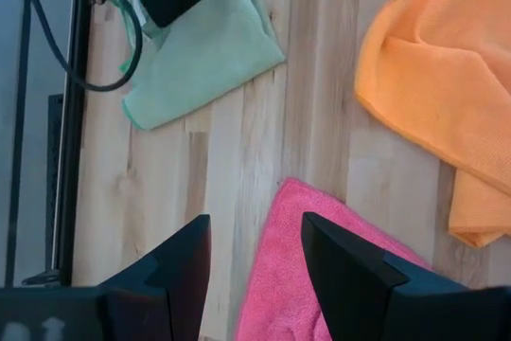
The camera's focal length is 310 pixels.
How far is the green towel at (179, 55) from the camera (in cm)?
44.1
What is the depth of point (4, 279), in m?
1.792
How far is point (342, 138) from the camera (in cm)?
34.8
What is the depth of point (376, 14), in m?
0.339
